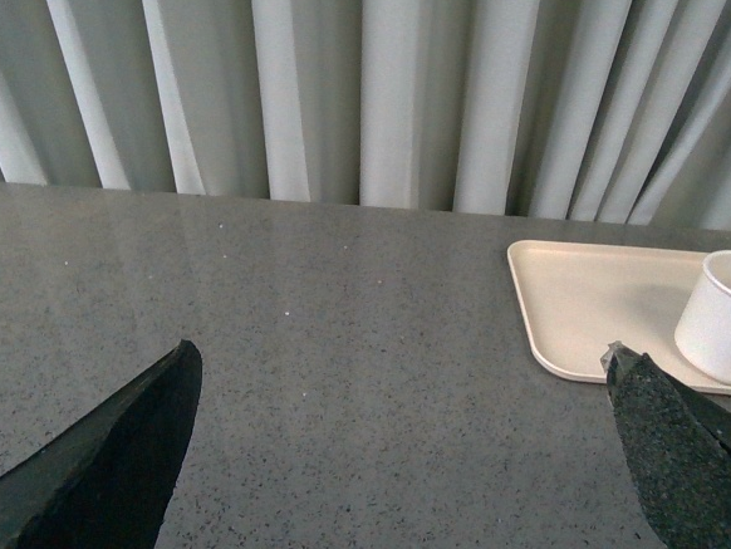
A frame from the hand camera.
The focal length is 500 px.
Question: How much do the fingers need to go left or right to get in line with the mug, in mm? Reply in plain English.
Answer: Best guess: 280 millimeters right.

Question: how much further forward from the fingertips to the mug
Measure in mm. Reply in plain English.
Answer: Approximately 235 millimeters.

